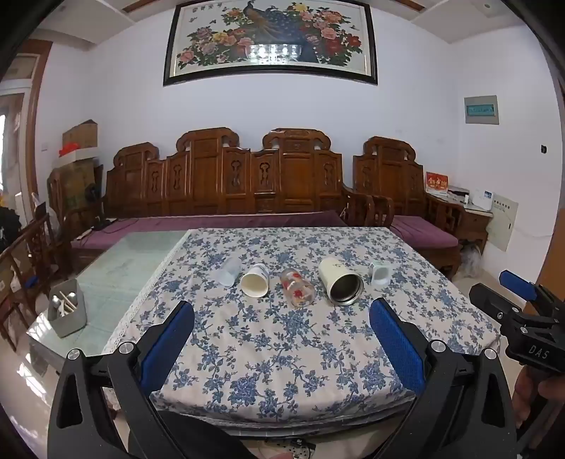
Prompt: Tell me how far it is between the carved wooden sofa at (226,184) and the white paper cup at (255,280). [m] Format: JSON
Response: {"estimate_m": 1.231}

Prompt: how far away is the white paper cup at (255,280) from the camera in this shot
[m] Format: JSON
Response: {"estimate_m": 0.535}

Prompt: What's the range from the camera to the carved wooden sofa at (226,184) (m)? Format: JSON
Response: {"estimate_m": 1.587}

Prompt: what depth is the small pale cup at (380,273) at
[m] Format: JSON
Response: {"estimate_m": 0.580}

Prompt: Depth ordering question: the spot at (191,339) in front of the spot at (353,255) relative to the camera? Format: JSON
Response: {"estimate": true}

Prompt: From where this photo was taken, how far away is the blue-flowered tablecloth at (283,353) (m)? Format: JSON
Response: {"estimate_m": 0.383}

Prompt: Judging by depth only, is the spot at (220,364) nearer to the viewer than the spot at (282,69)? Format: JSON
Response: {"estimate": true}

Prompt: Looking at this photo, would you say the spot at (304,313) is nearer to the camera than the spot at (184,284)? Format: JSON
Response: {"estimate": true}

